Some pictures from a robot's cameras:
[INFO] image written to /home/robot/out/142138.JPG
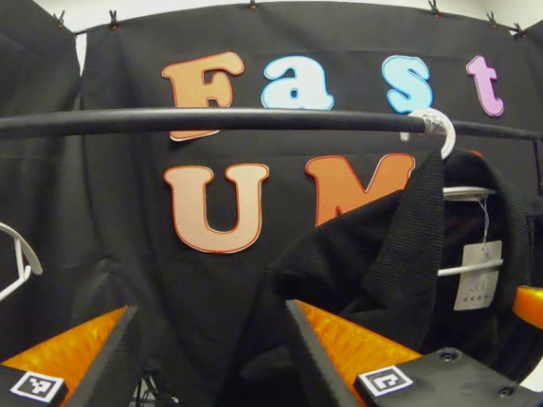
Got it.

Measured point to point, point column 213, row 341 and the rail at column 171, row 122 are 104.4 centimeters apart.
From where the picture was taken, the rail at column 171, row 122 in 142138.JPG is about 18.0 centimeters away.
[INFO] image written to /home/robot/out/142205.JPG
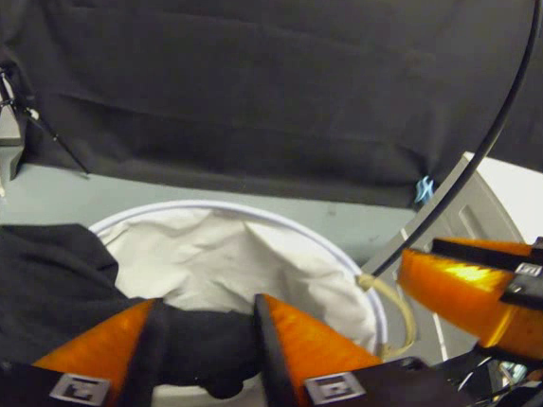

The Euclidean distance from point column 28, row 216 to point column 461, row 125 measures 139.0 centimeters.
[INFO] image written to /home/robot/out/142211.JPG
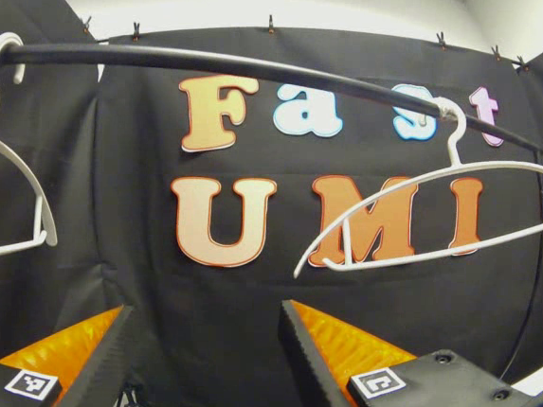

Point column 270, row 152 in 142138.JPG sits 90.0 centimeters from the camera.
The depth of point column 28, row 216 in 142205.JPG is 69.7 centimeters.
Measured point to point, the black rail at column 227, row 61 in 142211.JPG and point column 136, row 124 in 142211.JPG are 90.0 centimeters apart.
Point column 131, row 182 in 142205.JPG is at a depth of 93.9 centimeters.
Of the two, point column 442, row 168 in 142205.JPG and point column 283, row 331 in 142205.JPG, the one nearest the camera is point column 283, row 331 in 142205.JPG.
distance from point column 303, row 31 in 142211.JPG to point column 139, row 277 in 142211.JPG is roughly 127.1 centimeters
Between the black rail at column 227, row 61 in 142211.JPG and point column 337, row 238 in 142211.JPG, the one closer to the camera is the black rail at column 227, row 61 in 142211.JPG.
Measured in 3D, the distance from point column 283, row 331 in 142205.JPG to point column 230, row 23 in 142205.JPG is 76.0 centimeters.
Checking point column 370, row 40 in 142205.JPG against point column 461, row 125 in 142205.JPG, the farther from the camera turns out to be point column 461, row 125 in 142205.JPG.
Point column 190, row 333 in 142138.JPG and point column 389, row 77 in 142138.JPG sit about 124.9 centimeters from each other.
